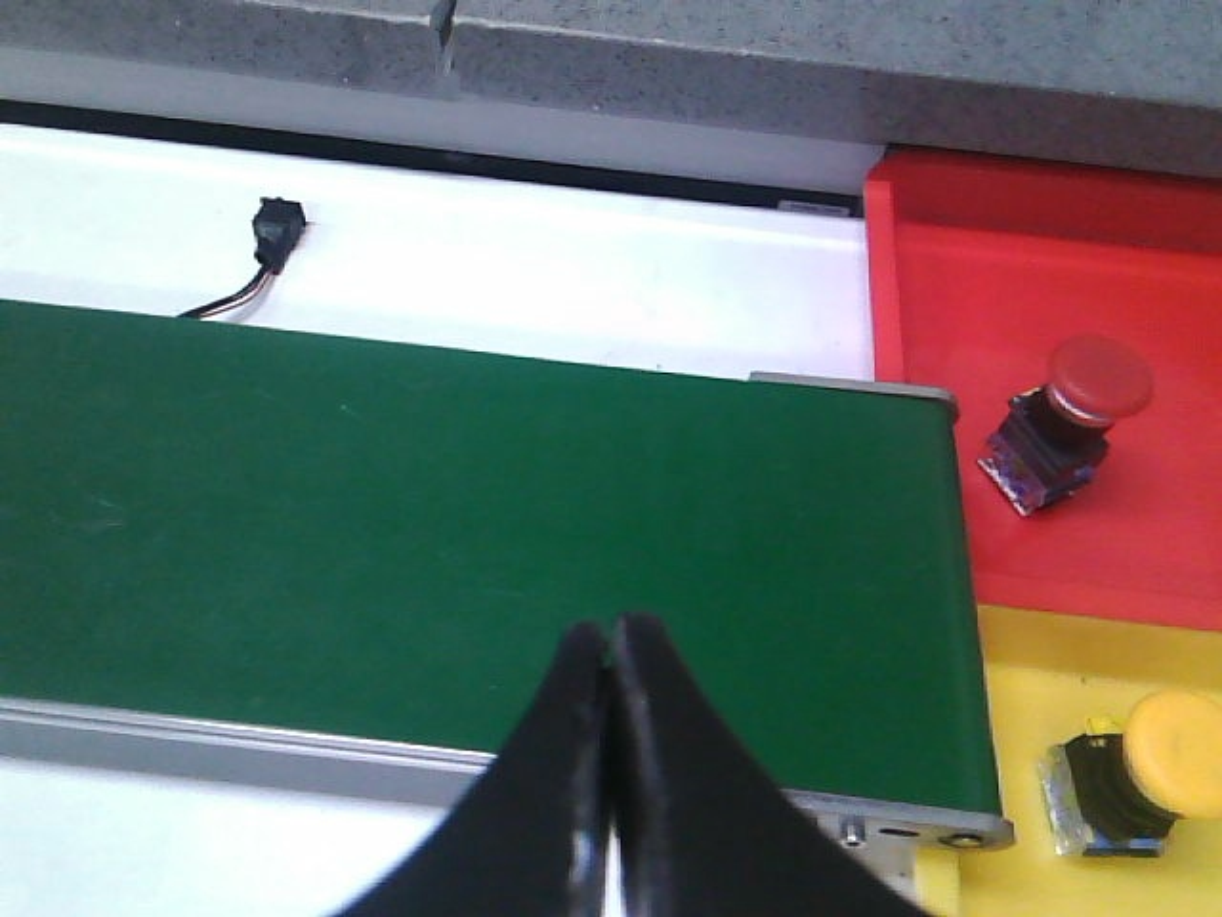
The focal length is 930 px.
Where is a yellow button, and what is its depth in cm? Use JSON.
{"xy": [1173, 736], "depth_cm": 27.5}
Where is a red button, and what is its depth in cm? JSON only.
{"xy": [1100, 381], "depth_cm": 34.0}
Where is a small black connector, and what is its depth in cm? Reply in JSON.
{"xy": [277, 224], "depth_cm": 45.9}
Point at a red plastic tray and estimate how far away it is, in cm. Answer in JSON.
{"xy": [999, 256], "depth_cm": 48.1}
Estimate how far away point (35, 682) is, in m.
0.277
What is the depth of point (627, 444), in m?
0.329
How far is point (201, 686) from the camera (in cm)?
27.8
